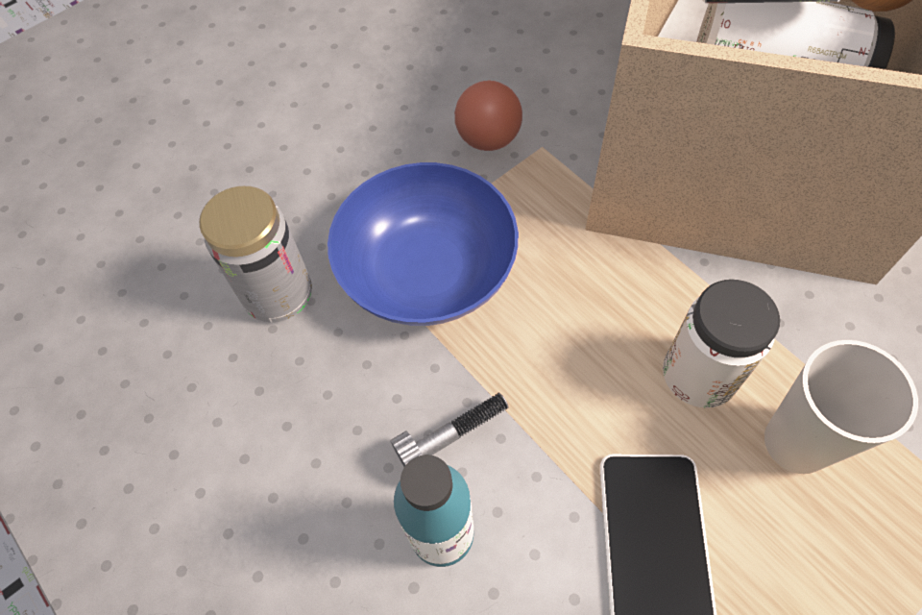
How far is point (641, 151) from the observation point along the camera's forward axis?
1.882 feet

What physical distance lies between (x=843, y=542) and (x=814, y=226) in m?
0.248

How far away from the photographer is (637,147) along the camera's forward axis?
57.1 centimetres

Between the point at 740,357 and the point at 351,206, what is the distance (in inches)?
13.87

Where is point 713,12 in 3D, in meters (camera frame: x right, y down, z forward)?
(0.223, -0.262, 0.644)

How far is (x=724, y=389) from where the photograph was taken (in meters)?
0.556

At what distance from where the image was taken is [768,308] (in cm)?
51.3

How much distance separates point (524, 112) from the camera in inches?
29.76

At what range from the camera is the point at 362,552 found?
552mm

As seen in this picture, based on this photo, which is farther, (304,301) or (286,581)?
(304,301)

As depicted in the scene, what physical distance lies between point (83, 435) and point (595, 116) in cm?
56.5

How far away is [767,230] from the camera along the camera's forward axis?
0.617 metres

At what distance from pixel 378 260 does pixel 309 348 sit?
0.337 ft

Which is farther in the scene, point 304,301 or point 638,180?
point 304,301

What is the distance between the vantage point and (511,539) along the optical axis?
552 millimetres

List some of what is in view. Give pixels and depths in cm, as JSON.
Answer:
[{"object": "bottle", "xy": [434, 510], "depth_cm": 43.1}, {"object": "bolt", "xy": [448, 430], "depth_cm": 56.7}]

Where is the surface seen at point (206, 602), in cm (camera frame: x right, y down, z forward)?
(-18.8, 21.9, 53.9)

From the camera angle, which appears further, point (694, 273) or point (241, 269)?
point (694, 273)
